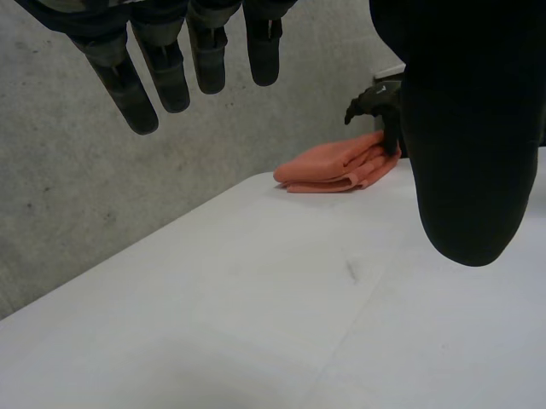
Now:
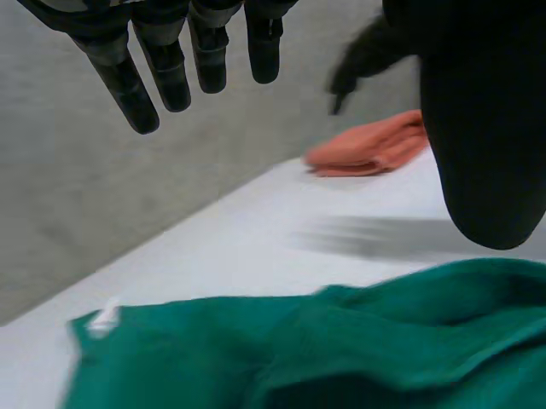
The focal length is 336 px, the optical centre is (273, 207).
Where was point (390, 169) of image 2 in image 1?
[362, 186]
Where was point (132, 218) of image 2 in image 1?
[89, 234]
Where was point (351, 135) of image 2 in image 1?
[320, 152]
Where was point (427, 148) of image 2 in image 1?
[397, 166]
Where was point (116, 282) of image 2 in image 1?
[71, 305]
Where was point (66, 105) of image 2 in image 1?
[16, 108]
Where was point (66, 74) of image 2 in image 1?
[18, 75]
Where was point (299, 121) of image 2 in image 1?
[265, 136]
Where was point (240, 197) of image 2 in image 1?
[206, 212]
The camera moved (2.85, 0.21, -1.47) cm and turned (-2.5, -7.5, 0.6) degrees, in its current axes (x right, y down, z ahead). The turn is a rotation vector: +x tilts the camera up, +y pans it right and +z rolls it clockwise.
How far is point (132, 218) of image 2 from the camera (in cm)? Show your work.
Match in image 1: (89, 234)
Lens distortion: small
Without the rotation = (89, 234) rotated by (2.5, 7.5, -0.6) degrees = (143, 220)
Disparity in x = 143 − 132 = 11 px
Pixels from centre = 143 − 273 = -130 px
Depth = (focal length × move right − pixels from centre × move ahead) ÷ disparity = (336 × 2.85 − (-130) × (-1.47)) ÷ 11 = (957.6 − 191.1) ÷ 11 = 766.5 ÷ 11 = 69.7 cm
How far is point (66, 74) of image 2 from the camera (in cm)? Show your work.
Match in image 1: (18, 75)
Lens distortion: small
Without the rotation = (18, 75) rotated by (2.5, 7.5, -0.6) degrees = (77, 72)
Disparity in x = 77 − 66 = 11 px
Pixels from centre = 77 − 273 = -196 px
Depth = (focal length × move right − pixels from centre × move ahead) ÷ disparity = (336 × 2.85 − (-196) × (-1.47)) ÷ 11 = (957.6 − 288.12) ÷ 11 = 669.48 ÷ 11 = 60.9 cm
